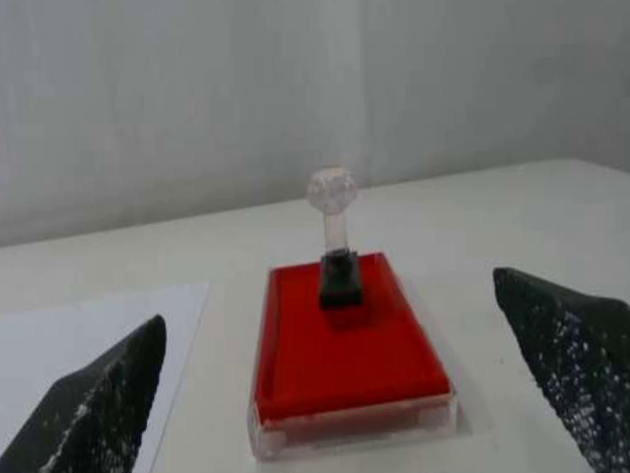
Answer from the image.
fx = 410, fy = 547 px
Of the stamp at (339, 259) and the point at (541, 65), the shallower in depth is the stamp at (339, 259).
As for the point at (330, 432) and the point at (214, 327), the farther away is the point at (214, 327).
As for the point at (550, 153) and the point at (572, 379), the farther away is the point at (550, 153).
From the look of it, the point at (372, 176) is 54 cm from the camera.
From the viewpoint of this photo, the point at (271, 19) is 49 cm away.
